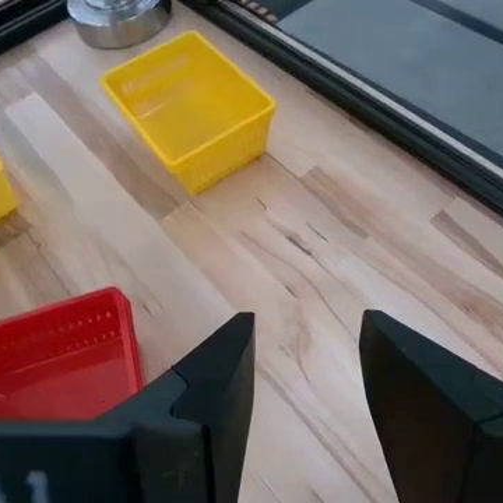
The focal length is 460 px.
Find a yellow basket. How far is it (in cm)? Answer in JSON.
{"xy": [197, 109], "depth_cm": 49.3}
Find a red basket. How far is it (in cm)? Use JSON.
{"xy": [45, 365], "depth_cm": 35.3}
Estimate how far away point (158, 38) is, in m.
0.580
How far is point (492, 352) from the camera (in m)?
0.343
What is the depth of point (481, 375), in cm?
7.2
